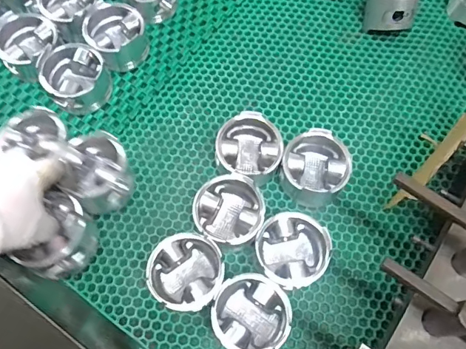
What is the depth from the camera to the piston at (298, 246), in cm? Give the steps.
Edge pixels: (292, 211), (292, 290)
Physical span parallel to the image plane ≈ 8.6 cm
Span in pixels = 290 − 211 = 79 px
Focal length ≈ 420 px
Distance from the camera = focal length × physical span / span in pixels = 420 × 8.6 / 79 = 45.7 cm
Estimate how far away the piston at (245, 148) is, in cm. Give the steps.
Edge pixels: (258, 112), (258, 186)
Physical span parallel to the image plane ≈ 8.9 cm
Span in pixels = 186 − 112 = 74 px
Distance from the camera = focal length × physical span / span in pixels = 420 × 8.9 / 74 = 50.5 cm
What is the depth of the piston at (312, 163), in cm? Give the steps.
Edge pixels: (316, 128), (316, 208)
Physical span parallel to the image plane ≈ 9.5 cm
Span in pixels = 208 − 128 = 80 px
Distance from the camera = focal length × physical span / span in pixels = 420 × 9.5 / 80 = 49.9 cm
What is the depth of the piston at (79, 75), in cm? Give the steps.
Edge pixels: (38, 80), (111, 80)
Physical span parallel to the image plane ≈ 9.4 cm
Span in pixels = 111 − 38 = 73 px
Distance from the camera = focal length × physical span / span in pixels = 420 × 9.4 / 73 = 54.1 cm
